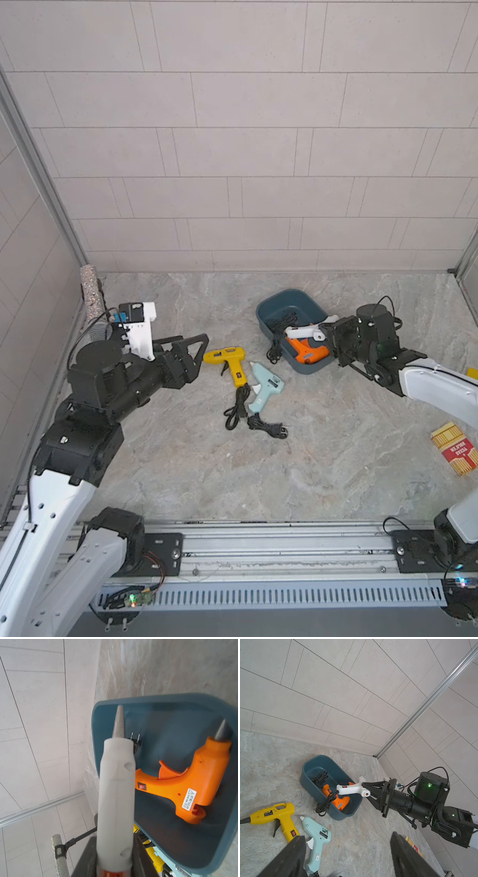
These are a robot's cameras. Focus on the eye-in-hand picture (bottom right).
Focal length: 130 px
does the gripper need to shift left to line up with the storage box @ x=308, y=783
Yes
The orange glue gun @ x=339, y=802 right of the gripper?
No
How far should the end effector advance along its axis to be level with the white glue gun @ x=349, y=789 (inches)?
12
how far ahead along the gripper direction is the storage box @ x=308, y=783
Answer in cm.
31
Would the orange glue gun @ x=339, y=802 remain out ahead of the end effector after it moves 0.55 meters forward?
No
